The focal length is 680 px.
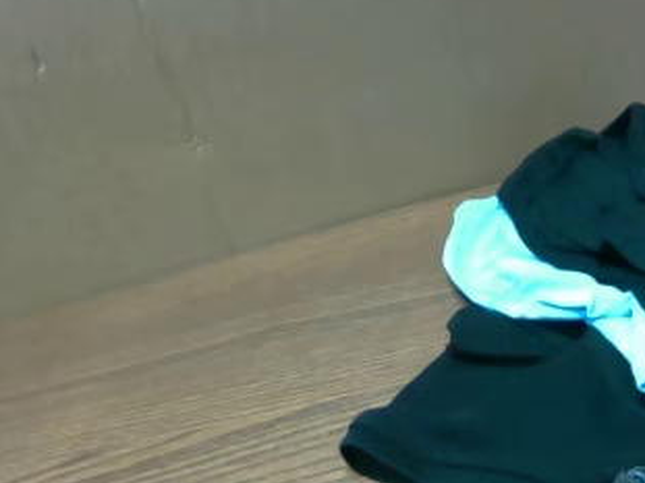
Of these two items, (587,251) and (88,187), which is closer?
(587,251)

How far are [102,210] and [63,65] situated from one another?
136 mm

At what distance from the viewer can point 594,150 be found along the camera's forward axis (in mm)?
534

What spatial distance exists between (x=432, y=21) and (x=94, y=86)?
11.32 inches

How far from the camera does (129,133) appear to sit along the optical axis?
0.589 m

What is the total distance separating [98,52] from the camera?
0.553 m

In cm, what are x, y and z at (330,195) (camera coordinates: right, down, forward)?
(0.7, -4.2, 62.6)

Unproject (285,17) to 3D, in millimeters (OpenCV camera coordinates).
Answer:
(-31, -181, 547)

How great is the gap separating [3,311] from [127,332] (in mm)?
196

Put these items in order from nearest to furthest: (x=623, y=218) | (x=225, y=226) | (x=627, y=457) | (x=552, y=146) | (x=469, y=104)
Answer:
(x=627, y=457) < (x=623, y=218) < (x=552, y=146) < (x=469, y=104) < (x=225, y=226)

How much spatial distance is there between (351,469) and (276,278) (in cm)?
24.5

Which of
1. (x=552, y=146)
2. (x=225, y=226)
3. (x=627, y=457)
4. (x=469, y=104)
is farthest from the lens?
(x=225, y=226)

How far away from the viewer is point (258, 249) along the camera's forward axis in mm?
641

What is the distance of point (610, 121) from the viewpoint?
602mm

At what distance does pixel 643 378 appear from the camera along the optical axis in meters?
0.316

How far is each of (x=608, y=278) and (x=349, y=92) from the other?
276mm

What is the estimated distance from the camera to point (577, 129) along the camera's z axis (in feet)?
1.798

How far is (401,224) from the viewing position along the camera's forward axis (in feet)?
1.958

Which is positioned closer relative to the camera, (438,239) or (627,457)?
(627,457)

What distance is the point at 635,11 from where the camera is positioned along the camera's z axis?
560 millimetres

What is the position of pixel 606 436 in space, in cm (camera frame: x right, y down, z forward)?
(12.9, 8.9, 30.9)

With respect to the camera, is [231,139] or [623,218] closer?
[623,218]

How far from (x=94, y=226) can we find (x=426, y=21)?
0.352 meters
